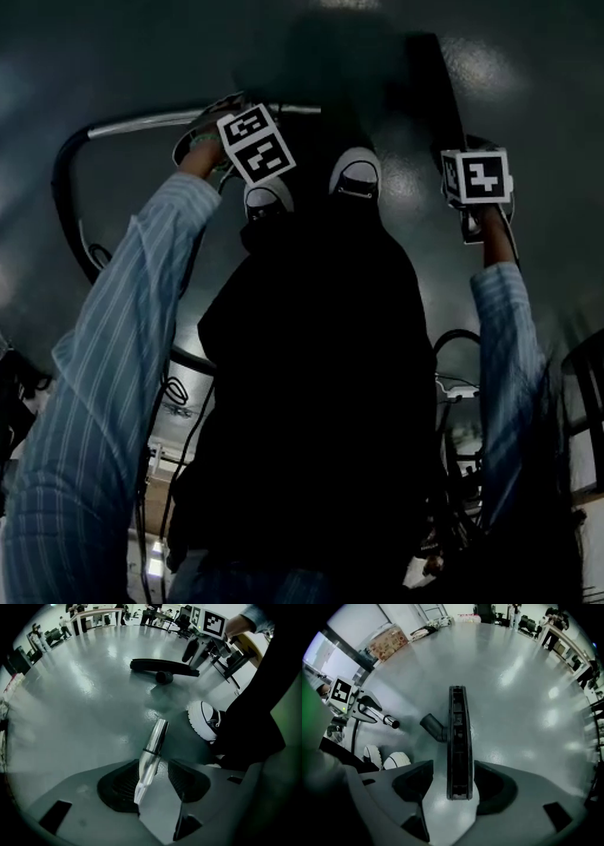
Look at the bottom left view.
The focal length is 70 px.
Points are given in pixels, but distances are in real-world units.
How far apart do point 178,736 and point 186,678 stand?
0.292 metres

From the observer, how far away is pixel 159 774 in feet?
0.550

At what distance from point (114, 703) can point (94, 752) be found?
0.146 meters

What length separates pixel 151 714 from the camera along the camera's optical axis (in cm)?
20.6

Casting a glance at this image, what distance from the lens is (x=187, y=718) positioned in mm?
228

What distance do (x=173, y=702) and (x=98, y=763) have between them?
0.284 meters

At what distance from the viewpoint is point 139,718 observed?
0.200 m

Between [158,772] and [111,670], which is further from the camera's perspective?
[111,670]

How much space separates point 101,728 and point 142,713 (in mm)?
121

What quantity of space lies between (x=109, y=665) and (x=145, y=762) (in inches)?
16.05

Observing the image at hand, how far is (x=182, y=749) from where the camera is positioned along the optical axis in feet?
0.646

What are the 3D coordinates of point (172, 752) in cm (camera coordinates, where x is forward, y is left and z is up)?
(18.9, -5.3, -7.4)

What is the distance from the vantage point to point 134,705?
20.7 centimetres

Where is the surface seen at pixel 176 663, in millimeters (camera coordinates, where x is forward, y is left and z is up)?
(199, -85, 223)

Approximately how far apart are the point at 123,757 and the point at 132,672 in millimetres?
295

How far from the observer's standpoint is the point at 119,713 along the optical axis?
191mm

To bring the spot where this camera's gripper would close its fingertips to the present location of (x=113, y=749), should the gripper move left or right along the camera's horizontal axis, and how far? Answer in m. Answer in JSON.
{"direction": "left", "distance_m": 0.105}

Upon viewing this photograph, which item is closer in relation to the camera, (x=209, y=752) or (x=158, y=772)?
(x=158, y=772)

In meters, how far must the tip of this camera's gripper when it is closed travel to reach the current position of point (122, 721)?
0.136

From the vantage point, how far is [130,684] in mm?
224

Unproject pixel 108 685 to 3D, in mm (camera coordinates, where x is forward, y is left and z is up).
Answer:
(207, 153, 140)

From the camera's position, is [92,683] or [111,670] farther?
[111,670]

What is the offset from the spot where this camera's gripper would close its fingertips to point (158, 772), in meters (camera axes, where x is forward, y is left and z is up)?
(0.059, -0.007, -0.071)

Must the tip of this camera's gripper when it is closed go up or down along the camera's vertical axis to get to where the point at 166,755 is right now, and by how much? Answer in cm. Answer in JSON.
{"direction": "down", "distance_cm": 2.6}

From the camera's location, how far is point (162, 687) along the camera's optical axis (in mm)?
239
